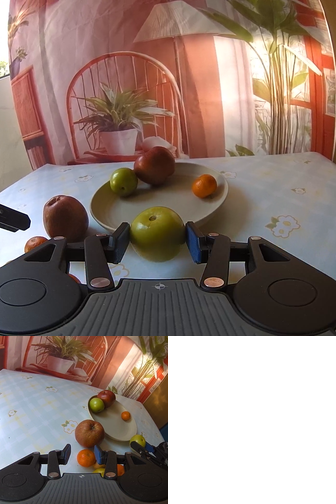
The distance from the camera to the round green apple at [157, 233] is 121 millimetres.
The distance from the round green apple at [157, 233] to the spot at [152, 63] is 499 millimetres.
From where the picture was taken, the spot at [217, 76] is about 475 millimetres away.
